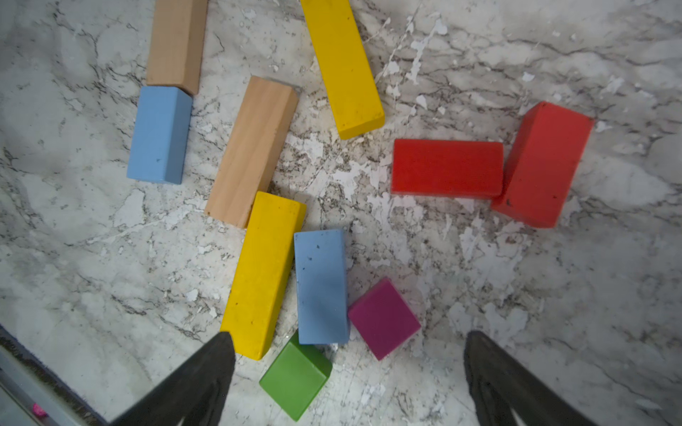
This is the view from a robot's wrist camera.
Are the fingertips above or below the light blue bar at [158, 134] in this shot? below
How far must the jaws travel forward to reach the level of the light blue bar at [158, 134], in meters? approx. 0.101 m
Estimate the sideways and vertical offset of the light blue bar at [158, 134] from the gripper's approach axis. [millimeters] left by 124 mm, up by 60 mm
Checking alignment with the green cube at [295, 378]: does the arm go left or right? left
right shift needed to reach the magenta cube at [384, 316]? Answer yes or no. yes
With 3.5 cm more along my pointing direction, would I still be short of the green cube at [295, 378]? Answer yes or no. no
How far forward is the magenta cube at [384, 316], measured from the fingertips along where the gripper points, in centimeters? approx. 3.2 cm
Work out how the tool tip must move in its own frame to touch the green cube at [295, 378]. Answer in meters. left by 0.028 m, down by 0.053 m, forward by 0.019 m
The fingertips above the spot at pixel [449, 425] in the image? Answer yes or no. yes
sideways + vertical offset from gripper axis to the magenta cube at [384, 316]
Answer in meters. right by 0.022 m, down by 0.021 m
